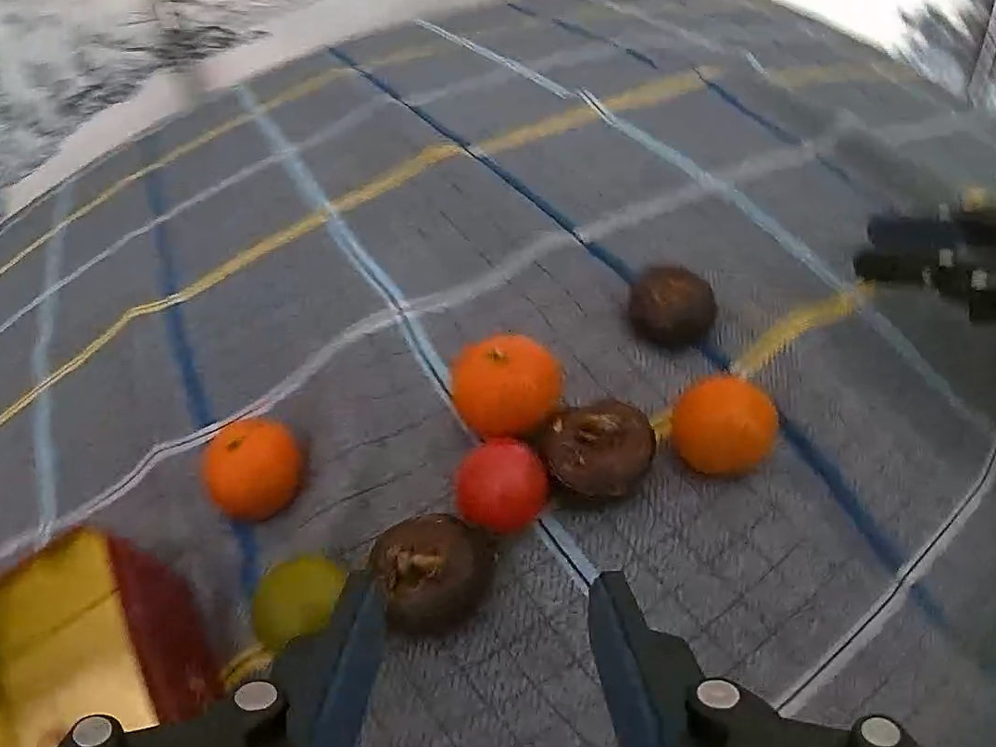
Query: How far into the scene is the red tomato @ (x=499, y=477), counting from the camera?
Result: roughly 18.1 cm
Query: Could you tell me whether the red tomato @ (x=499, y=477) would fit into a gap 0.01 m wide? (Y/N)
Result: N
